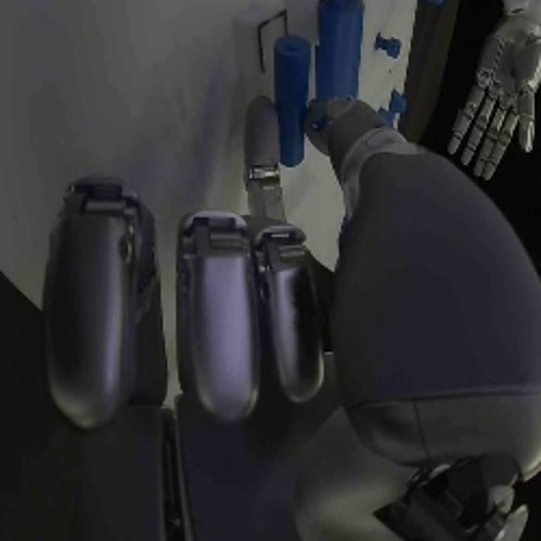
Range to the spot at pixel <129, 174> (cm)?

10.1 centimetres.

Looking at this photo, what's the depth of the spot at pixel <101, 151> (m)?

Somewhere near 0.088 metres.

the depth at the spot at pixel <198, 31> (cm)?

Estimated at 9.3 centimetres.

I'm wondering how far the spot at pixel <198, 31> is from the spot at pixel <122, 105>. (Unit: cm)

~3.6 centimetres

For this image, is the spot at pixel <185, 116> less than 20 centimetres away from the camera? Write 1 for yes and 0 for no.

1

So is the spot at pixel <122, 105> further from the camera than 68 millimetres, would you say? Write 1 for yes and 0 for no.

1

